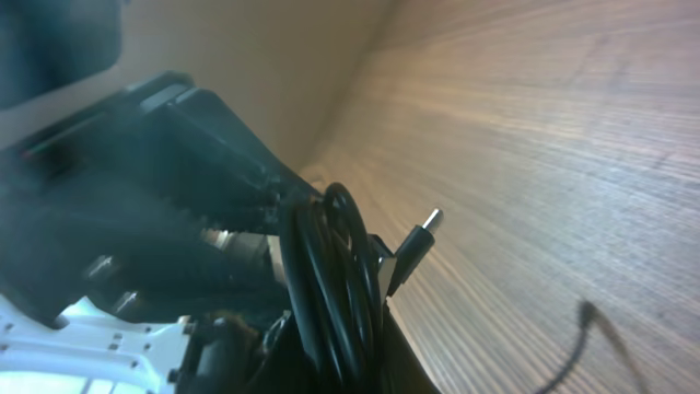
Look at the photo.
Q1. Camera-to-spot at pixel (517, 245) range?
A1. Close to 285 millimeters.

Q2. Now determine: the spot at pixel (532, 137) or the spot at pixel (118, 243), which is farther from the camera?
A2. The spot at pixel (532, 137), it's more distant.

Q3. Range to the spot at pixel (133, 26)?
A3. 735 millimeters from the camera.

